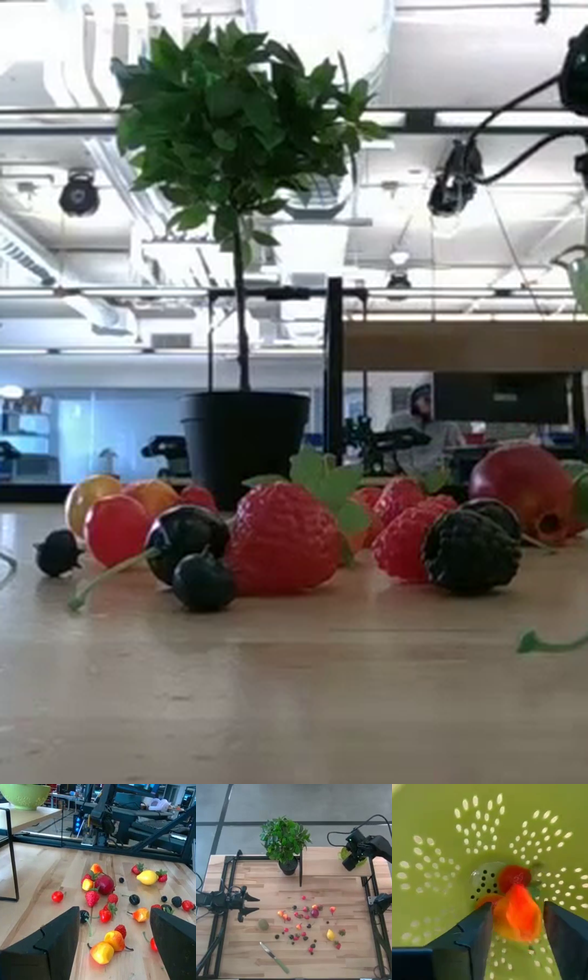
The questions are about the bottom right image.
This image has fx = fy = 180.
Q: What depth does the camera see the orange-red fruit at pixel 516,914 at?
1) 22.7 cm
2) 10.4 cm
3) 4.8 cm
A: 2
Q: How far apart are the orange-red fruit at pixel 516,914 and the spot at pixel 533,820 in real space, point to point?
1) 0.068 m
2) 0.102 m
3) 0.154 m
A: 1
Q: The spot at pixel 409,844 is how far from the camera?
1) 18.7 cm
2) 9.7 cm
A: 2
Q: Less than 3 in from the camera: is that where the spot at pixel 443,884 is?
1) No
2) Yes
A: 1
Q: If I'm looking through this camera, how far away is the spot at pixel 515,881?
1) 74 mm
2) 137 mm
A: 2
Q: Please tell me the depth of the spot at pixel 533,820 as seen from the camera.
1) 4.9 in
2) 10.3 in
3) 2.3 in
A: 1
